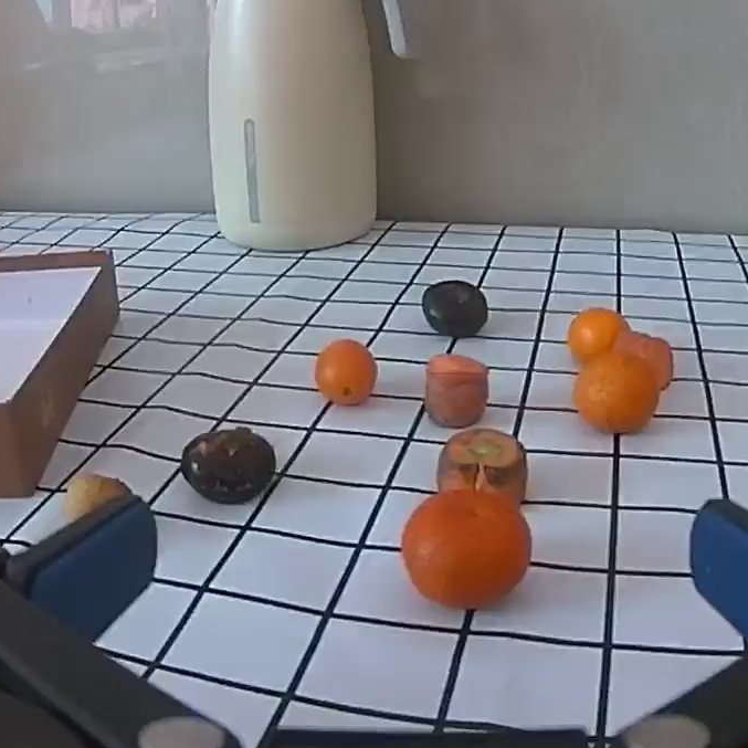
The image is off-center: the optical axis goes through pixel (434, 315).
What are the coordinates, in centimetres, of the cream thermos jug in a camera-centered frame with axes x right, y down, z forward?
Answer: (-10.0, -17.7, 58.5)
